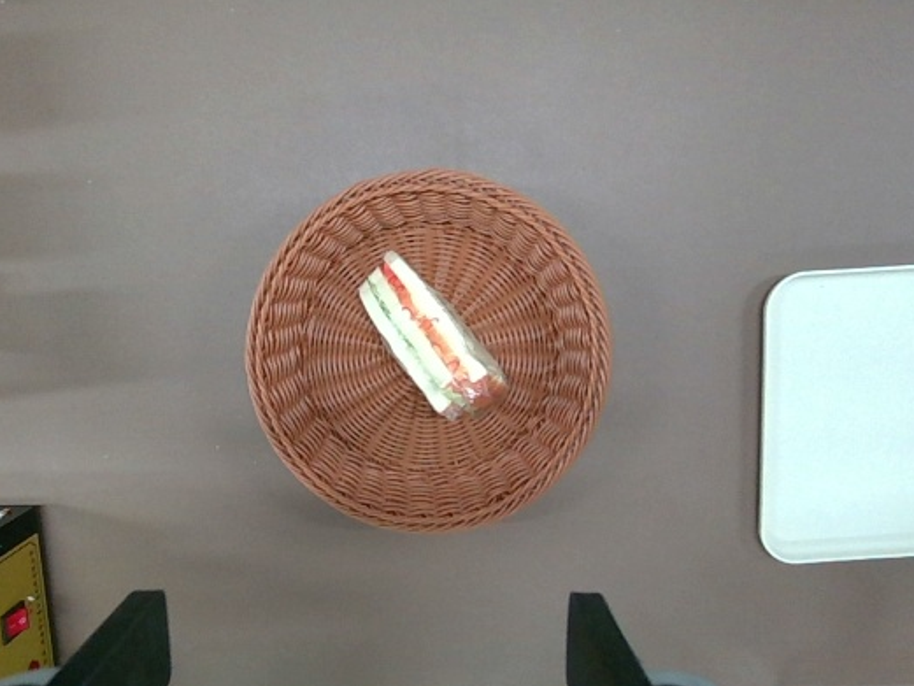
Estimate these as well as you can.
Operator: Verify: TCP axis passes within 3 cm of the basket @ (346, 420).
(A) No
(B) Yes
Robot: A
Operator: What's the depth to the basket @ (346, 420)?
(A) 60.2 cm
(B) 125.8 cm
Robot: A
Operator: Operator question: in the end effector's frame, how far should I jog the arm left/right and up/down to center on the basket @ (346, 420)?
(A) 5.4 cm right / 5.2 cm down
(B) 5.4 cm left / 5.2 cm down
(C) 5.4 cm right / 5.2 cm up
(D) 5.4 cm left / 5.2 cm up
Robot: B
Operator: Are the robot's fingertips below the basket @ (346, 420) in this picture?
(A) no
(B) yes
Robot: B
